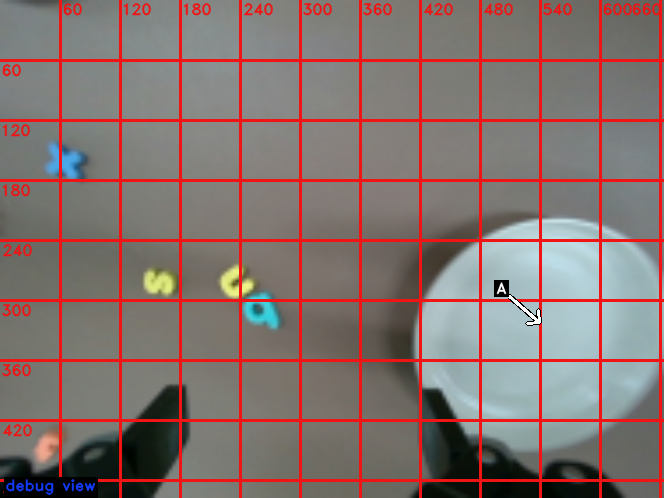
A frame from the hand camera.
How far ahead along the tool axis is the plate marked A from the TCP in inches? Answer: 6.6 inches
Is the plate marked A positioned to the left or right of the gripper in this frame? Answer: right
